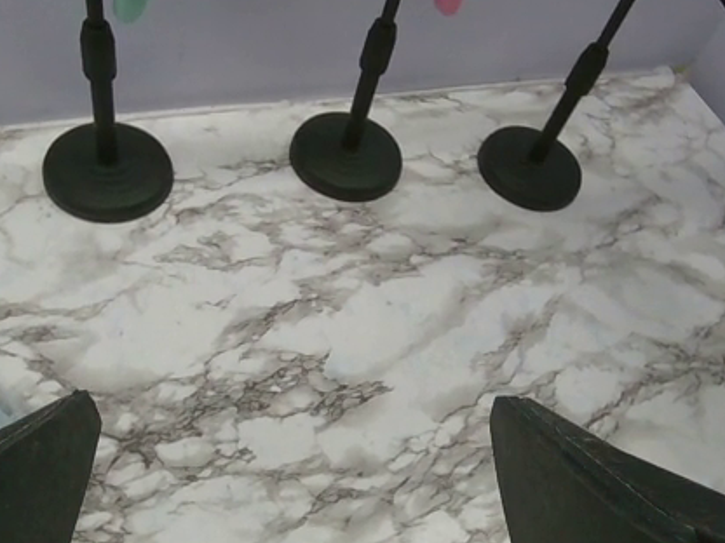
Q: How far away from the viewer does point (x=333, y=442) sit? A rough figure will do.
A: 0.50 meters.
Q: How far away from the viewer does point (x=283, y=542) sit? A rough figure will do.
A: 0.45 meters.
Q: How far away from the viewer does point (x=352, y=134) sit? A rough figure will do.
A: 0.65 meters.
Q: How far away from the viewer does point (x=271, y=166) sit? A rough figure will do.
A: 0.65 meters.
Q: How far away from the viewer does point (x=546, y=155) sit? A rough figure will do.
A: 0.72 meters.
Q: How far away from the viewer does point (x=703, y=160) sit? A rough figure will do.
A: 0.82 meters.
